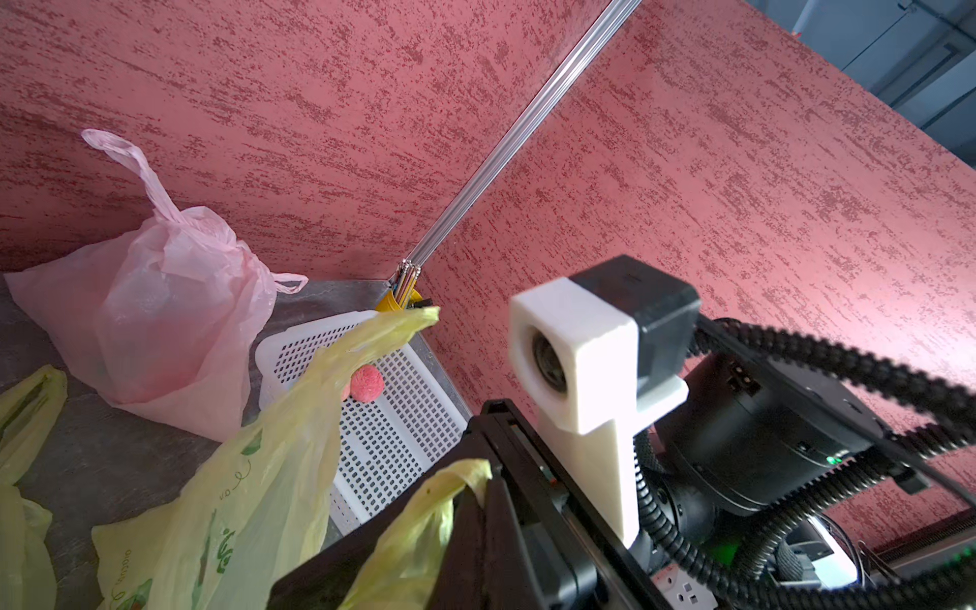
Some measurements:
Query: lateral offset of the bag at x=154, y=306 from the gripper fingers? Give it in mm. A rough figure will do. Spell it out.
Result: three hundred fifty-two millimetres left
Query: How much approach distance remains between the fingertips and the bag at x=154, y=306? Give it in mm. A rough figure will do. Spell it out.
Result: two hundred sixty-two millimetres
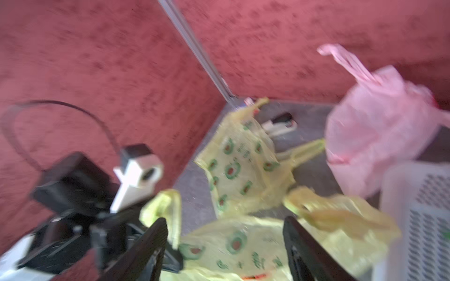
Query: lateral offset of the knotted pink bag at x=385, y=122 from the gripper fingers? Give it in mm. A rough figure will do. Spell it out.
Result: two hundred ninety-five millimetres right
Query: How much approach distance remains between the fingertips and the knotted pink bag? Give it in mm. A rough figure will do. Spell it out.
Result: two hundred nine millimetres
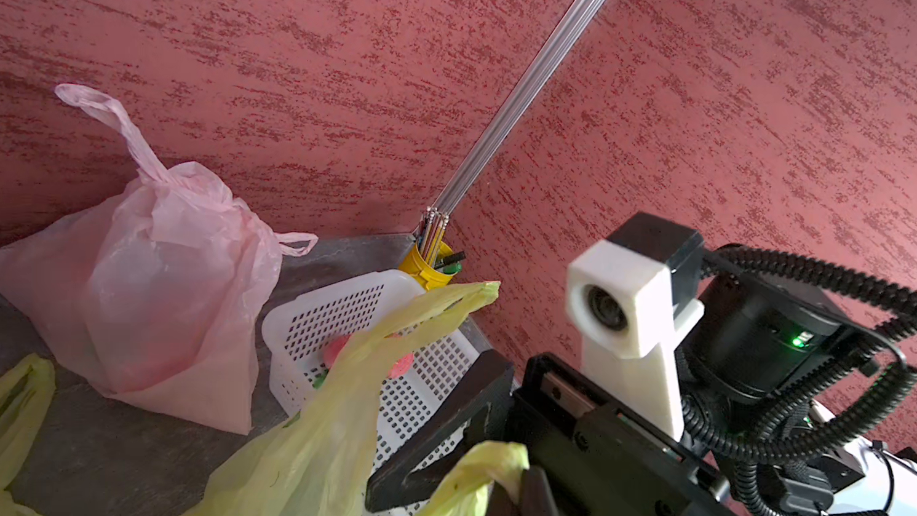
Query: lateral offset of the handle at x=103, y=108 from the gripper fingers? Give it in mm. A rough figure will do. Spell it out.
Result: three hundred sixteen millimetres left
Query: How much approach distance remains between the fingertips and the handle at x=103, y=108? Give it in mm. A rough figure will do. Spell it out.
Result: two hundred sixty-six millimetres
